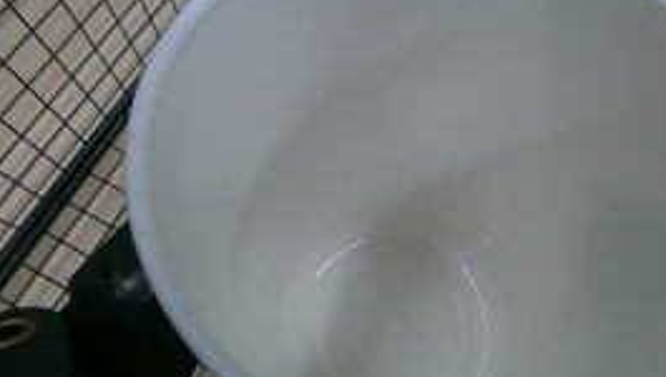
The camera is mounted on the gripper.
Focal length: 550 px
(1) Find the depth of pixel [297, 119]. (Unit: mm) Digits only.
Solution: 85
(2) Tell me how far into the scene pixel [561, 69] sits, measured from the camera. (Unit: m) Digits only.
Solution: 0.071
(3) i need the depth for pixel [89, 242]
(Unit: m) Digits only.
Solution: 0.207
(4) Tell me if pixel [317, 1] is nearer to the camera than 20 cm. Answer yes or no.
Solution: yes
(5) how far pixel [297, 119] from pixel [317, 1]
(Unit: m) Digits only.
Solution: 0.021
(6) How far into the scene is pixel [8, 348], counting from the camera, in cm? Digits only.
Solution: 6.3
